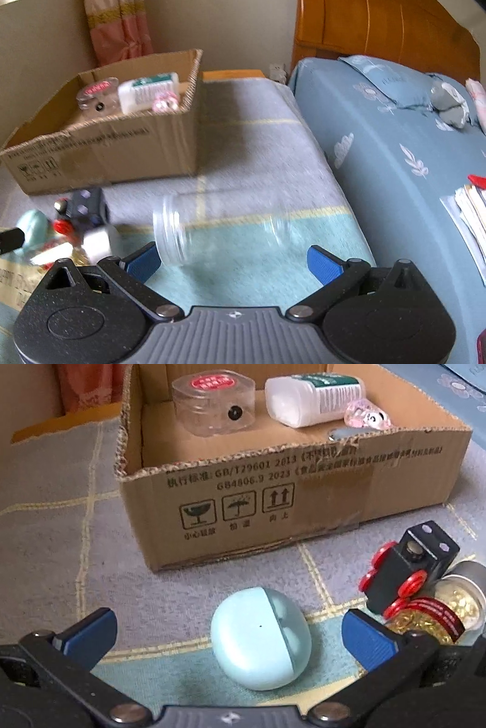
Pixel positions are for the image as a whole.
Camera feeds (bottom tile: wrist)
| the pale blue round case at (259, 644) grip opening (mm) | 52 |
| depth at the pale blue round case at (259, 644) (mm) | 164 |
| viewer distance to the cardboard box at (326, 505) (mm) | 218 |
